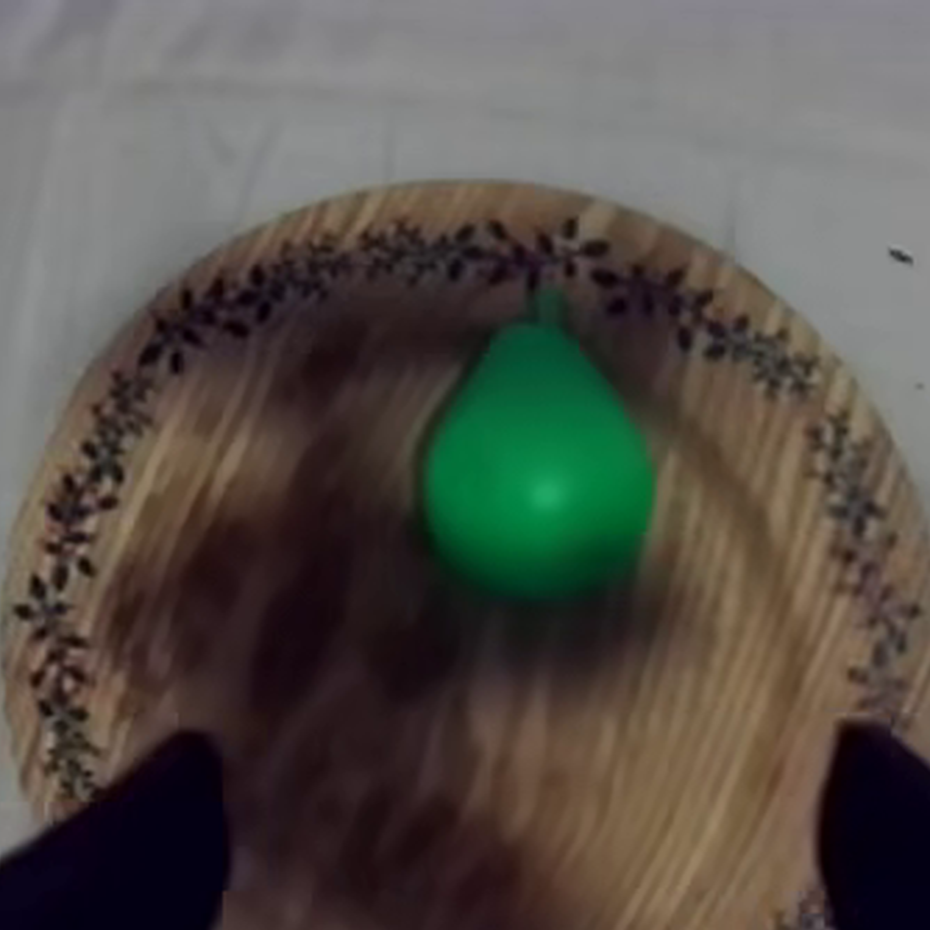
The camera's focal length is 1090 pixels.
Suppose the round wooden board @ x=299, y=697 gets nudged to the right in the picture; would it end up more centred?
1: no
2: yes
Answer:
2
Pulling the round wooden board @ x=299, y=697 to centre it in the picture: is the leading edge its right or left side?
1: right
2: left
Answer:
1
